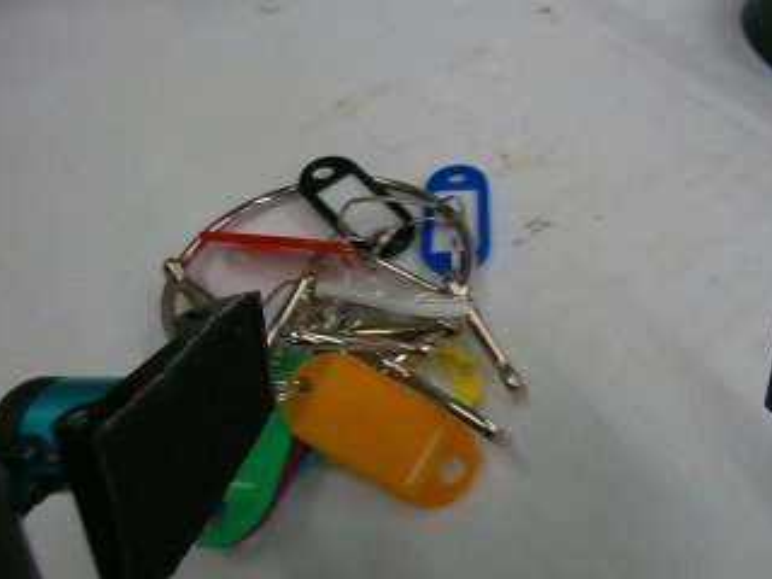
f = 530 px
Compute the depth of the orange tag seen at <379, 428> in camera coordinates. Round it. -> 12 cm
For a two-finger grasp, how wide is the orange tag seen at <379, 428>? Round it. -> 2 cm
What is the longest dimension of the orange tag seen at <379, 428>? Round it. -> 5 cm
